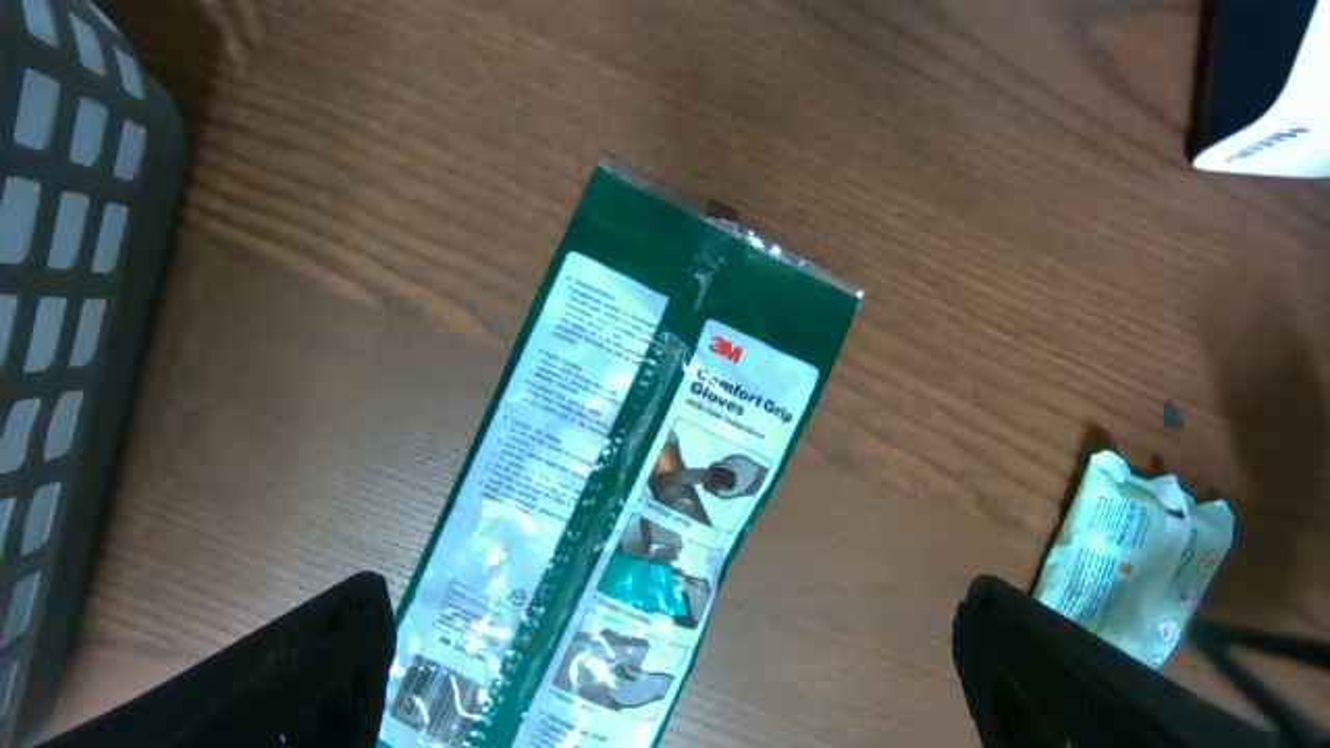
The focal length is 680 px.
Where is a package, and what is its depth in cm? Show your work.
Position in the image: (622, 518)
Opposite edges: (472, 445), (728, 563)
Span in pixels = sqrt((728 - 472)^2 + (563 - 445)^2) = 282 px
Actual span ≈ 12.9 cm
Distance = focal length * actual span / span in pixels = 680 * 12.9 / 282 = 31.1 cm
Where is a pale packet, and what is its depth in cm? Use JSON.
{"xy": [1133, 551], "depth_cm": 33.7}
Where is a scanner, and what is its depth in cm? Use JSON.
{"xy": [1268, 104], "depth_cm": 28.8}
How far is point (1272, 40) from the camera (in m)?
0.291
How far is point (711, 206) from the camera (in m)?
0.318
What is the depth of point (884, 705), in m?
0.337
